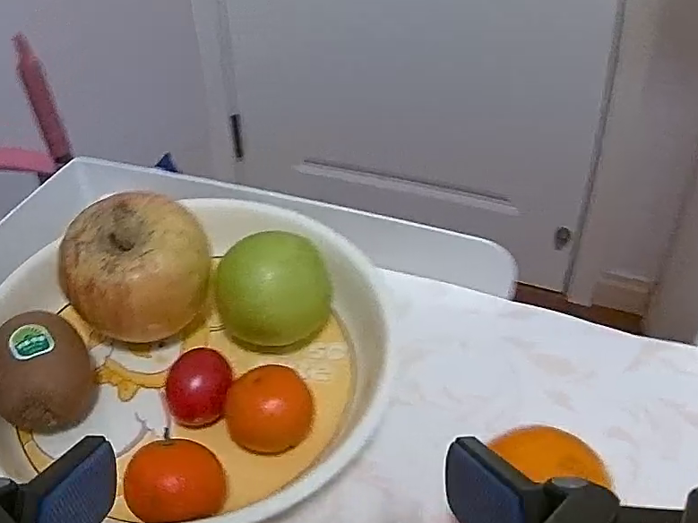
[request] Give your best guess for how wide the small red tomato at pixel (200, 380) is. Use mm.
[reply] About 26 mm across.
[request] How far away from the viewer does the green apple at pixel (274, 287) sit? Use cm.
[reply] Its depth is about 28.9 cm.
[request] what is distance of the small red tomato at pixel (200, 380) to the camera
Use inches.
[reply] Somewhere near 10.6 in.
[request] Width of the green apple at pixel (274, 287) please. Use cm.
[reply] 5.1 cm, roughly.
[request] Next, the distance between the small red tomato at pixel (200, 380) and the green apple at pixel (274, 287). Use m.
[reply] I get 0.052 m.
